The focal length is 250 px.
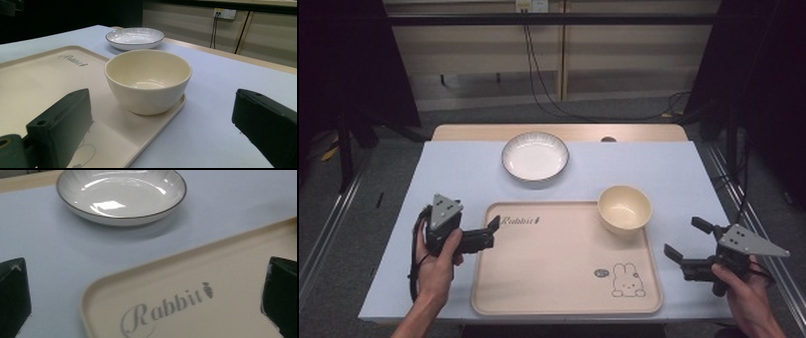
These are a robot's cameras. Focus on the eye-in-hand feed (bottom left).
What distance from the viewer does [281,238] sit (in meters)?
0.330

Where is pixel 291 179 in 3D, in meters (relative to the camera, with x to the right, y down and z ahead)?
(0.256, -0.134, 0.470)

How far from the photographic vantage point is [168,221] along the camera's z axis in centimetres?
33.9

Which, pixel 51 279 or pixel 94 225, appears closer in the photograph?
pixel 51 279

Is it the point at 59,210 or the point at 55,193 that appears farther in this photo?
the point at 55,193

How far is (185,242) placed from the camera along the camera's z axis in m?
0.312

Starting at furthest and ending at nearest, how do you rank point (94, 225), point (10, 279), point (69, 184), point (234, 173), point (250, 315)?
point (234, 173) > point (69, 184) > point (94, 225) > point (250, 315) > point (10, 279)

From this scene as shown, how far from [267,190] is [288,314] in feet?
1.300

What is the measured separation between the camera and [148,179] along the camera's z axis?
15.57 inches

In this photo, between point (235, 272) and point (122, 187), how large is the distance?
0.210 metres

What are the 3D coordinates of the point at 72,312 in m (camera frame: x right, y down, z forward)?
(-0.071, 0.054, 0.221)

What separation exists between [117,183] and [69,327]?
253 mm

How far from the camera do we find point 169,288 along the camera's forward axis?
0.249 m

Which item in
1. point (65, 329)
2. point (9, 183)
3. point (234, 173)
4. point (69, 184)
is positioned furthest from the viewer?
point (234, 173)

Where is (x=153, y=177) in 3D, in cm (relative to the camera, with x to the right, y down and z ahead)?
(0.7, -12.3, 39.5)

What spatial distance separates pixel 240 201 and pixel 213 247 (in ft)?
0.472

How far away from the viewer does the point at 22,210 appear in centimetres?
32.5

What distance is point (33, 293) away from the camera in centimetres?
23.0

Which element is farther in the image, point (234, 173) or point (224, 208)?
point (234, 173)

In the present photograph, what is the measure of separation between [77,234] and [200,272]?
153mm

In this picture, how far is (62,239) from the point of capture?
0.952 feet

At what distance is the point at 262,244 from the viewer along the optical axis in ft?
1.038

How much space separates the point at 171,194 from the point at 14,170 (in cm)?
126.4
